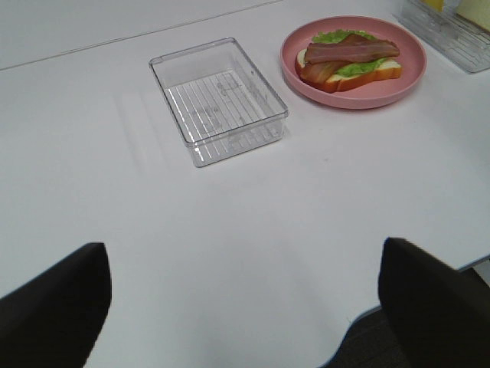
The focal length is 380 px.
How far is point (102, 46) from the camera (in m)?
0.662
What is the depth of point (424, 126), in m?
0.500
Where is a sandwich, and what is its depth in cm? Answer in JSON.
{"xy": [342, 60], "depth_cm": 54.6}
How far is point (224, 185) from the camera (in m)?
0.453
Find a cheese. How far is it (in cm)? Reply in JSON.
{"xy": [475, 15], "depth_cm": 63.4}
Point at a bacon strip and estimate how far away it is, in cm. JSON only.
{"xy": [364, 50], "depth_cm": 55.3}
